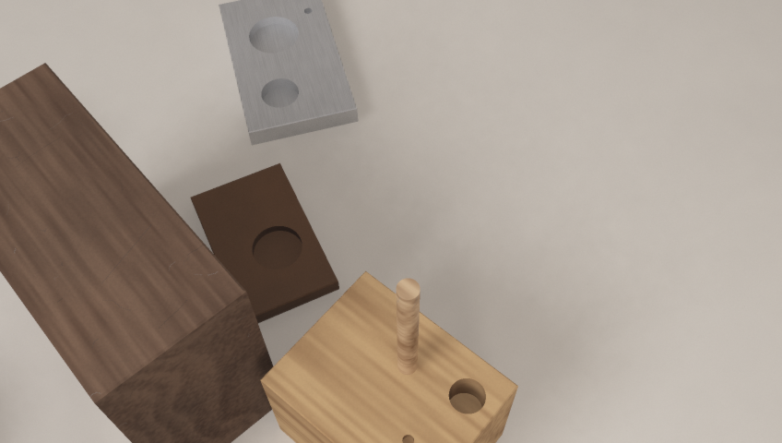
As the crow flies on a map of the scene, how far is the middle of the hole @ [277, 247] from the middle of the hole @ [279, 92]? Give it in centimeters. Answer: 9
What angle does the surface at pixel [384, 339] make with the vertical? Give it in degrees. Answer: 90
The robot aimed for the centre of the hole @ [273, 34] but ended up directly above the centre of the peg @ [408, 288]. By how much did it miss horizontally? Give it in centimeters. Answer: 23
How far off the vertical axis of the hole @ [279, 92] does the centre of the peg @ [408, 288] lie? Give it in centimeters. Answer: 19
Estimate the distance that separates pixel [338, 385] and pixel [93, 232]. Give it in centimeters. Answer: 10
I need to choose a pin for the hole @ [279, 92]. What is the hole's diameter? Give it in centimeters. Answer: 2
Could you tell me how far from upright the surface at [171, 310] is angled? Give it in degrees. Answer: 90
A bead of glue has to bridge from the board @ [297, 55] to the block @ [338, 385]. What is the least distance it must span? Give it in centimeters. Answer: 12
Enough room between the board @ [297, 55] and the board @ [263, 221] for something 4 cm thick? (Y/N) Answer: N.
